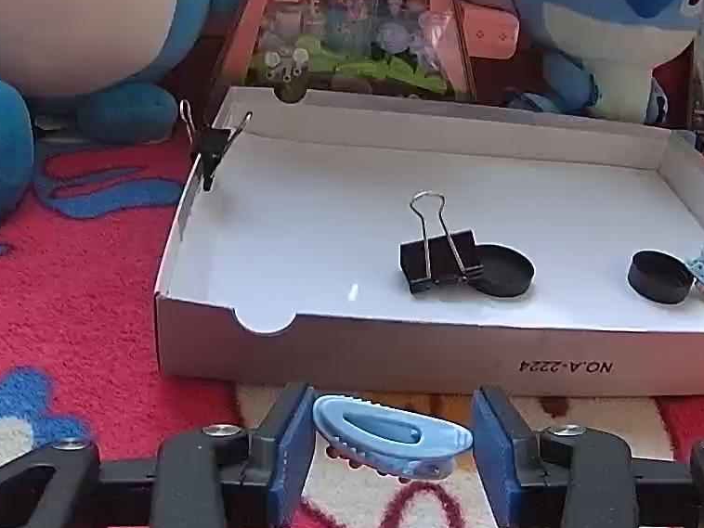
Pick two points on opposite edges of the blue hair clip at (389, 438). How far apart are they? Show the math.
Physical size ≈ 1.5 cm
Edge pixels: (381, 472), (397, 408)
Size in the image = √((397 − 381)² + (472 − 408)²) = 66 px
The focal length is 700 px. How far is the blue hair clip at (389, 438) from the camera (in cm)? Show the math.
Distance from the camera = focal length × physical size ÷ size in the image = 700 × 1.5 ÷ 66 = 15.9 cm
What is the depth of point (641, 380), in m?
0.26
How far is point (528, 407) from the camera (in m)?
0.25
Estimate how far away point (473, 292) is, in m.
0.31
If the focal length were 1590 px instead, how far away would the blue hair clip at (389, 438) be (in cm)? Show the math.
Distance from the camera = focal length × physical size ÷ size in the image = 1590 × 1.5 ÷ 66 = 36.1 cm
